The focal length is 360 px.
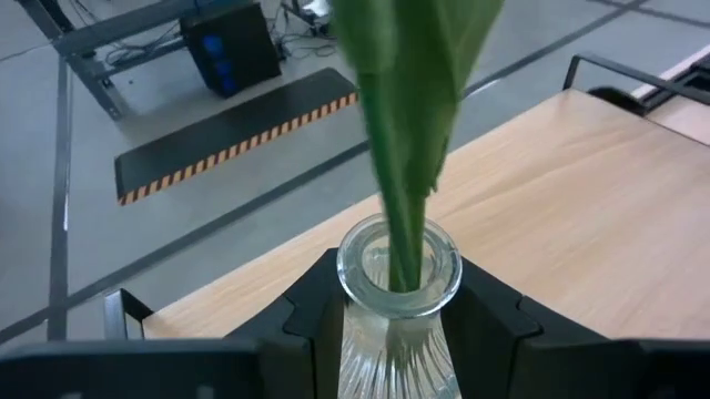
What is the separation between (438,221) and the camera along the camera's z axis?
25.8 centimetres

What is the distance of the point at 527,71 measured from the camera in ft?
7.072

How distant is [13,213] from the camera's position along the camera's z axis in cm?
192.2

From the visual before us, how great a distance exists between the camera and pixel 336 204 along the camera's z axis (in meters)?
1.624

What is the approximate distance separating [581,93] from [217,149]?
1975 mm

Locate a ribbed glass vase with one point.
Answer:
(396,299)

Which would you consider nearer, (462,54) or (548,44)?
(462,54)

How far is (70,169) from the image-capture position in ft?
6.983

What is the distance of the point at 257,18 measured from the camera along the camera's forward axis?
2197mm

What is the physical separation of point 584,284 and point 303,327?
0.209 m

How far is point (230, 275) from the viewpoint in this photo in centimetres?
25.6

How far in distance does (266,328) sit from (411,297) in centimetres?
3.7

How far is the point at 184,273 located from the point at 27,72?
10.560 ft

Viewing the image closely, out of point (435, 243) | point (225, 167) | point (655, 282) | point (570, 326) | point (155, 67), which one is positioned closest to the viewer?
point (570, 326)

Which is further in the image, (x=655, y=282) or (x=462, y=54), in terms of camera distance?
(x=655, y=282)

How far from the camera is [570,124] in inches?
11.90

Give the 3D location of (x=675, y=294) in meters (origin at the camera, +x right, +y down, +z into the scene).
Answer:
(0.177, 0.051, 0.199)

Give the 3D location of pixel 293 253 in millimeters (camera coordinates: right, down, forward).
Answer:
(-47, 37, 260)
